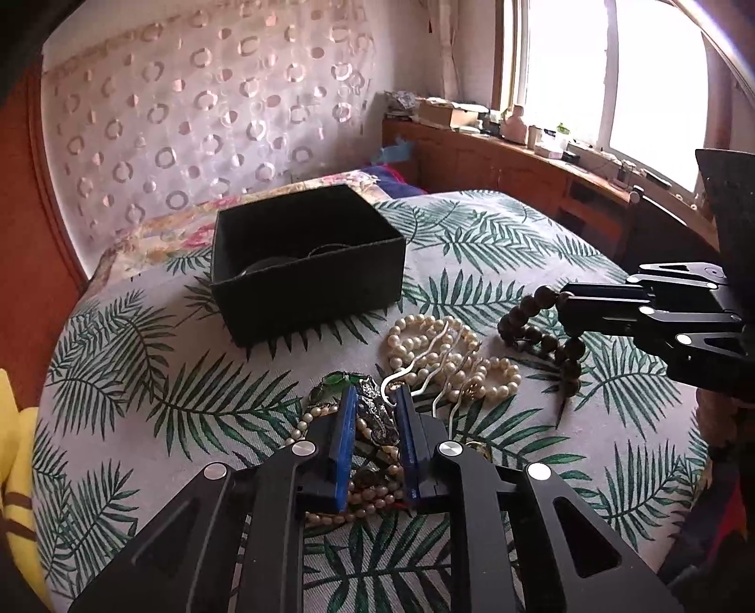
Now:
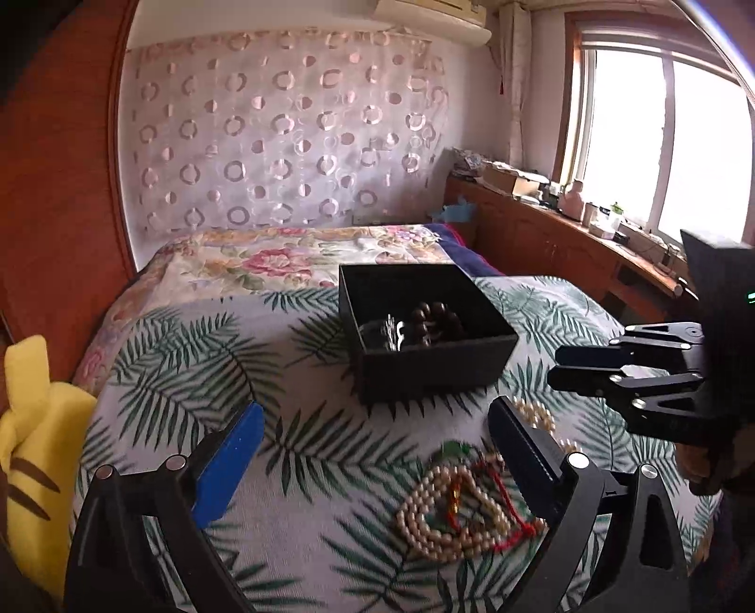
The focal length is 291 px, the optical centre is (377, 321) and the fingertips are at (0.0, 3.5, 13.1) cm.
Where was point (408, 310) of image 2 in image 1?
[299, 243]
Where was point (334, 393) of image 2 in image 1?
[218, 342]
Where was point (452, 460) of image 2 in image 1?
[337, 396]
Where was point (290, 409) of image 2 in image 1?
[177, 365]
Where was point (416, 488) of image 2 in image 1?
[293, 433]
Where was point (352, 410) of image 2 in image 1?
[231, 355]
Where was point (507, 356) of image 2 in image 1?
[400, 265]
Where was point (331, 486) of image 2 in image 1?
[208, 439]
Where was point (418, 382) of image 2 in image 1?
[288, 307]
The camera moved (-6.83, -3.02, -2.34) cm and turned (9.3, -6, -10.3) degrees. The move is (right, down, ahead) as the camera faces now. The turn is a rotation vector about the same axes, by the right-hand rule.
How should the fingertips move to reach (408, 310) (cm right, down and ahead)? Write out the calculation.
In image 1: (299, 243)
Lens distortion: small
With the camera's turn undone = (299, 243) rotated by (-9.3, 6, 10.3) degrees = (343, 283)
Disparity in x = 343 − 408 = -65 px
Pixels from centre = 343 − 377 = -34 px
Depth = (focal length × move right − pixels from centre × move ahead) / disparity = (291 × (-6.83) − (-34) × (-2.34)) / (-65) = (-1987.53 − 79.56) / (-65) = -2067.09 / (-65) = 31.8 cm
Right of the camera = (x − centre x) × depth / focal length = (408 − 377) × 31.8 / 291 = 3.4 cm
Down from the camera = (y − centre y) × depth / focal length = (310 − 321) × 31.8 / 291 = -1.2 cm
From the fingertips = (right, down, depth) − fingertips = (3.4, -1.2, 31.8) − (0.0, 3.5, 13.1) = (3.4, -4.7, 18.7) cm
Between the fingers? no
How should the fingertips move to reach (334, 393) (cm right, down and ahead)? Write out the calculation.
In image 1: (218, 342)
Lens distortion: too large to triangulate
Depth by eye ≈ 22.3 cm
Right of the camera ≈ -3.3 cm
Down from the camera ≈ 5.7 cm
From the fingertips = (right, down, depth) − fingertips = (-3.3, 5.7, 22.3) − (0.0, 3.5, 13.1) = (-3.3, 2.2, 9.2) cm
Between the fingers? no
